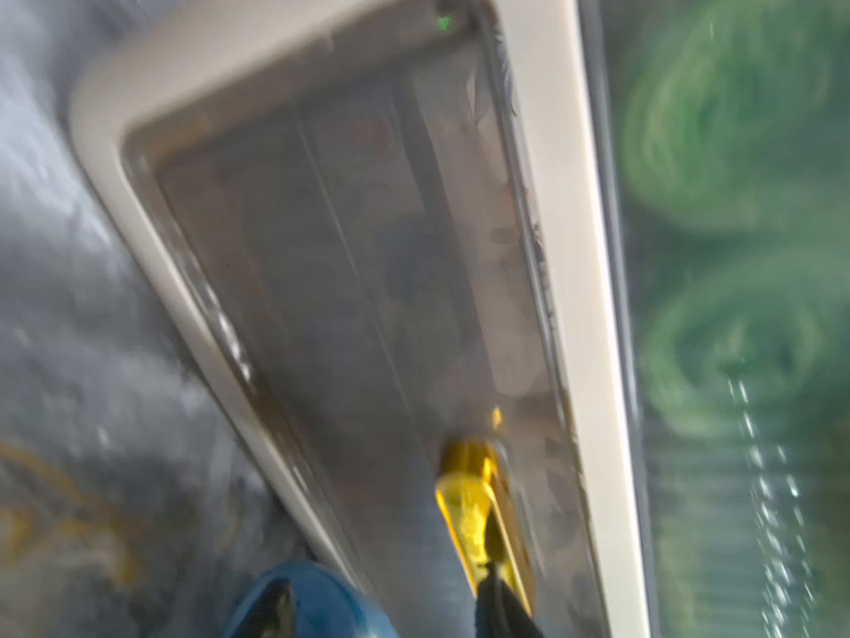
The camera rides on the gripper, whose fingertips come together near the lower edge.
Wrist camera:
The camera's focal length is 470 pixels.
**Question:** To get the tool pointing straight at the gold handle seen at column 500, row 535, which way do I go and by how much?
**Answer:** About 0.023 m to the right and 0.010 m up.

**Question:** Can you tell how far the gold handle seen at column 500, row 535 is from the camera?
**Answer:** Somewhere near 0.098 m.

